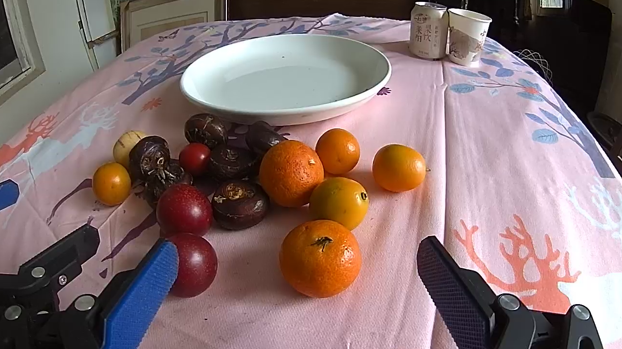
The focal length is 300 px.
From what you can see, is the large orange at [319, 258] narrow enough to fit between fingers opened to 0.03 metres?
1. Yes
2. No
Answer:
2.
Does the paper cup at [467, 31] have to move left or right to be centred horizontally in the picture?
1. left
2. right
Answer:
1.
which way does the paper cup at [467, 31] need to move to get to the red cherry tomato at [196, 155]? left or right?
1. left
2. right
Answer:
1.
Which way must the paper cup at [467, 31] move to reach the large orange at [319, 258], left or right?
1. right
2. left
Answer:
2.
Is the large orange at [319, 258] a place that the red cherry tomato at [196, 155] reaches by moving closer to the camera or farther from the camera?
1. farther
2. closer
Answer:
2.
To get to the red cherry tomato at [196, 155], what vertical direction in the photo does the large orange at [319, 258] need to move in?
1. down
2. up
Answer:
2.
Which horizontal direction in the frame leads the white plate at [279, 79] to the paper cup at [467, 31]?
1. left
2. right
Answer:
2.
